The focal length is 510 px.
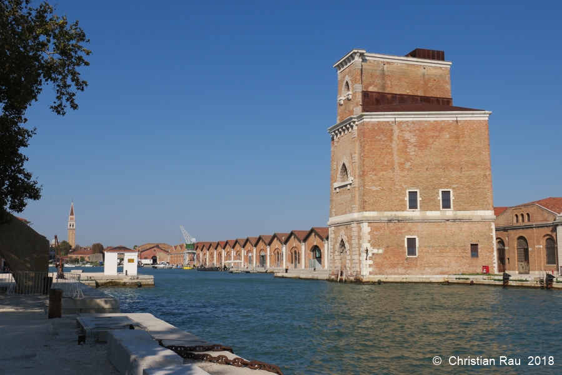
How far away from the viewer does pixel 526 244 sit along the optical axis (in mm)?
43688

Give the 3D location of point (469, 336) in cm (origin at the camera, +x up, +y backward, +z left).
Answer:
(-440, -1512, -556)

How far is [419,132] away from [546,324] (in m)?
22.2

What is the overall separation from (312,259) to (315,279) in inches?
1072

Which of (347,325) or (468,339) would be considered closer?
(468,339)

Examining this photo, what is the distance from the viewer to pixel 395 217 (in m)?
37.2

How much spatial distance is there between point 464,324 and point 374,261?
19471mm

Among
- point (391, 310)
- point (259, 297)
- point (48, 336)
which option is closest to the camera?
point (48, 336)

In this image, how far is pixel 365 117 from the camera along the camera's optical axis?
38031 mm

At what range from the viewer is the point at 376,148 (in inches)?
1490

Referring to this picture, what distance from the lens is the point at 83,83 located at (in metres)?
16.0

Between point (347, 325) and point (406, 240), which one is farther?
point (406, 240)

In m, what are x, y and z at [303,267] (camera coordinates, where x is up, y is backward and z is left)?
(-12.14, -77.38, -3.35)

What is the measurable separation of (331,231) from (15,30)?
3260cm

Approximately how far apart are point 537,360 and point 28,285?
61.1 feet

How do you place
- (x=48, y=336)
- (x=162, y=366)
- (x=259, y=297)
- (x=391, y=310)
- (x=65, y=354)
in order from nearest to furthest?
(x=162, y=366)
(x=65, y=354)
(x=48, y=336)
(x=391, y=310)
(x=259, y=297)

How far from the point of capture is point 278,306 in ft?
81.5

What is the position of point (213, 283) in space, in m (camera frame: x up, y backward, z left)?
(-9.91, -52.91, 6.94)

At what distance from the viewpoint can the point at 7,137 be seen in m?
16.5

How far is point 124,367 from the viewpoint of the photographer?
23.6 ft

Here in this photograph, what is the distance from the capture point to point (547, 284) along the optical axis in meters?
30.5

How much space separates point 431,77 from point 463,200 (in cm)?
1216
